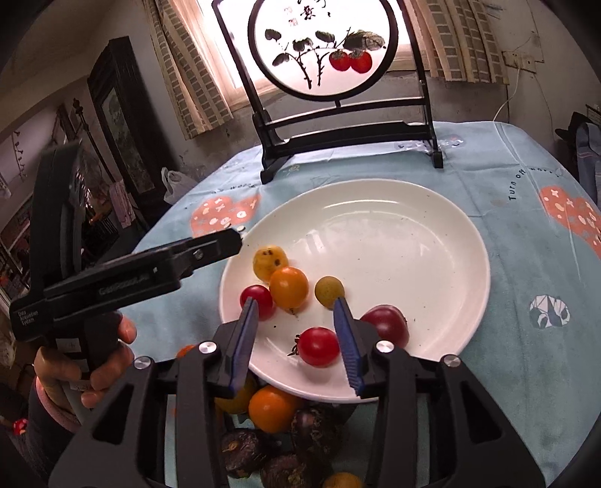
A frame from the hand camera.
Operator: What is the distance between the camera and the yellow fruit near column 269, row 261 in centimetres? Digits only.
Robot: 22.7
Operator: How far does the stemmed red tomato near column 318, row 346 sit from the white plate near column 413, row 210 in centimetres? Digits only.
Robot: 18.8
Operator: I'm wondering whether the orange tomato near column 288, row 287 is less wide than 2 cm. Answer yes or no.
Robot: No.
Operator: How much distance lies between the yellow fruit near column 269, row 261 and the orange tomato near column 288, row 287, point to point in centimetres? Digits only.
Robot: 4.3
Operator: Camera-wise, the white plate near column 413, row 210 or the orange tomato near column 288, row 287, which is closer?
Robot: orange tomato
